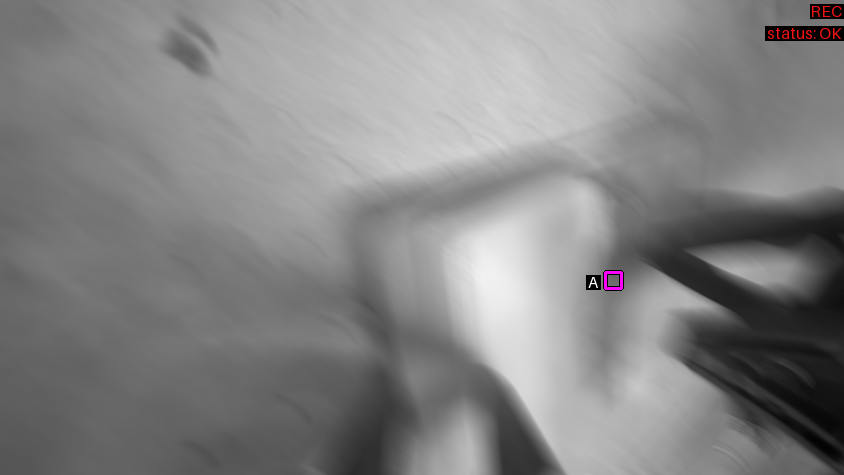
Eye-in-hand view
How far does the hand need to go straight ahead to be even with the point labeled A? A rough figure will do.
5 cm.
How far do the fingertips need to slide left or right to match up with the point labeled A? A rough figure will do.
7 cm to the right.
